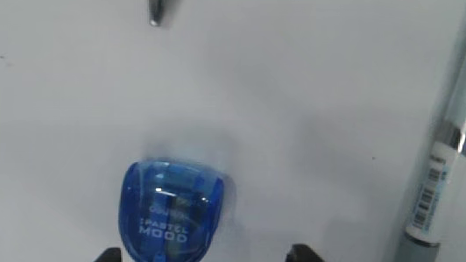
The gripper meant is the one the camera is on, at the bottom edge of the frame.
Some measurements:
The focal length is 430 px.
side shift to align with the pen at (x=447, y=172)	right by 3 inches
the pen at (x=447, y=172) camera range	6 inches
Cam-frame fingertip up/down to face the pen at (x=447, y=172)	up
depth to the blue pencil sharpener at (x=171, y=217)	6 inches
